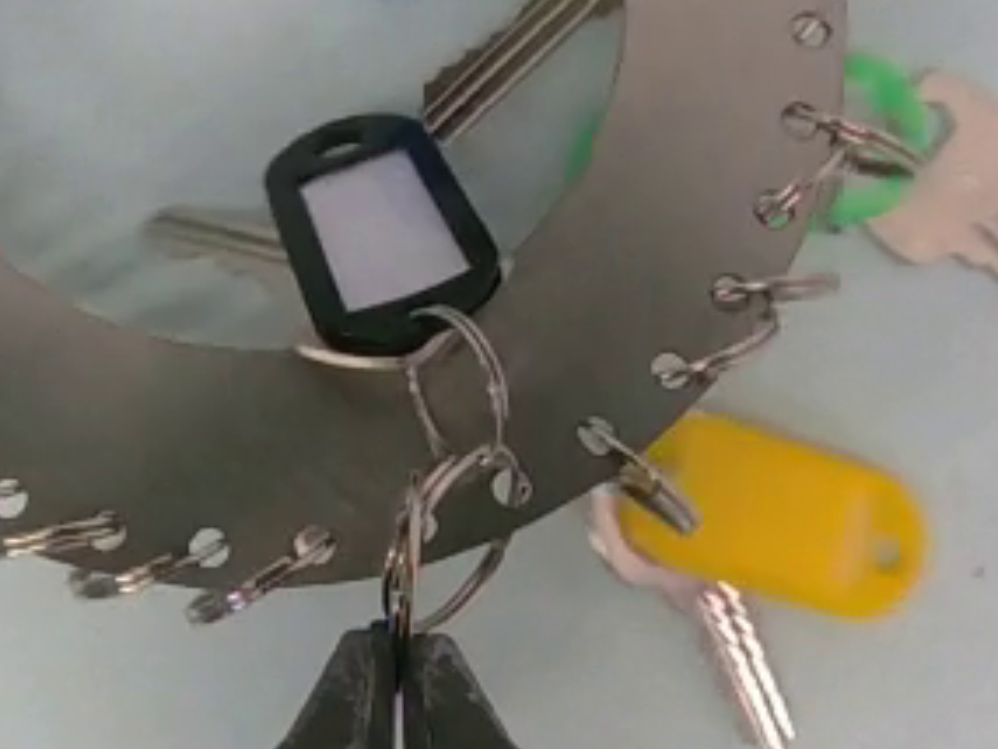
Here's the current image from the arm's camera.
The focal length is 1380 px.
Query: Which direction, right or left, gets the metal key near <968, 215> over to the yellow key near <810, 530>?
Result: Left
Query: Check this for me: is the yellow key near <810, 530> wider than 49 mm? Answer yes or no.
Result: No
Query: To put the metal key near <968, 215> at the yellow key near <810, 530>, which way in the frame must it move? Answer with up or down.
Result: Down
